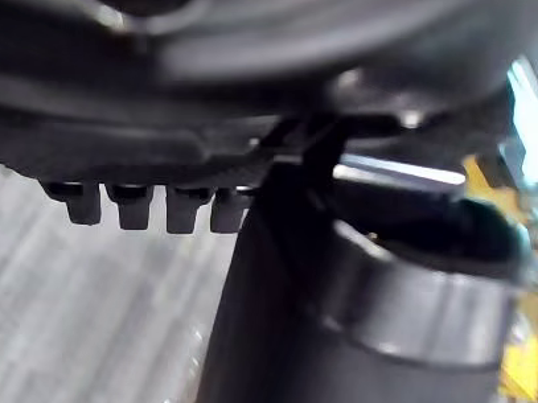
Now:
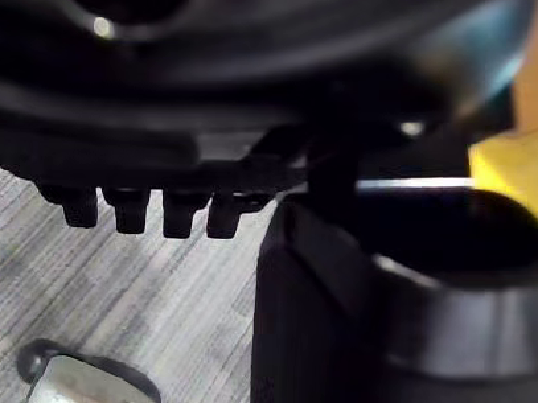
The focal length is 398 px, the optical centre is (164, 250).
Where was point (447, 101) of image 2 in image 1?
on the gripper
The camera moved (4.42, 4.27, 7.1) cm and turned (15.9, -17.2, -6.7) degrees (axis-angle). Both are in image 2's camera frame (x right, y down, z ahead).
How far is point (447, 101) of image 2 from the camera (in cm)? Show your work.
Same point in image 1: it moves with the camera, so can't triangulate
Depth ≈ 4.8 cm
